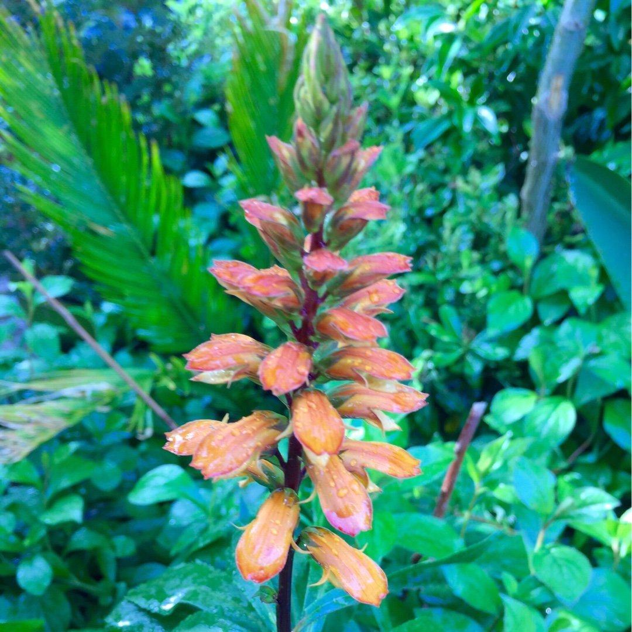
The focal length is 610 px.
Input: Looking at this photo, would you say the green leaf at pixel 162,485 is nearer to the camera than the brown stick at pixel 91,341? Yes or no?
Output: yes
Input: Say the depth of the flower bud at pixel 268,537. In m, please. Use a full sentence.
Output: The camera is separated from the flower bud at pixel 268,537 by 0.180 m.
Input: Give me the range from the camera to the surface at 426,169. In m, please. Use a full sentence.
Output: Relative to the camera, the surface at 426,169 sits at a depth of 0.556 m.
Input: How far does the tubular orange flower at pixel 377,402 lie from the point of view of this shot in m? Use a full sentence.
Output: The z-distance from the camera to the tubular orange flower at pixel 377,402 is 0.190 m.
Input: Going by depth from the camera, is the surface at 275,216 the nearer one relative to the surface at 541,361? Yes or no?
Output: yes
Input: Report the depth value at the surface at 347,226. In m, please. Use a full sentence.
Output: The depth of the surface at 347,226 is 0.183 m.
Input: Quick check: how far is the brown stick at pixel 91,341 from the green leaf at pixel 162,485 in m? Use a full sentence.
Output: From the brown stick at pixel 91,341 to the green leaf at pixel 162,485 it is 0.138 m.
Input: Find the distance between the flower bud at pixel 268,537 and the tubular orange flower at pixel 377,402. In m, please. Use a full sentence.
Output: The estimated distance from the tubular orange flower at pixel 377,402 to the flower bud at pixel 268,537 is 0.052 m.
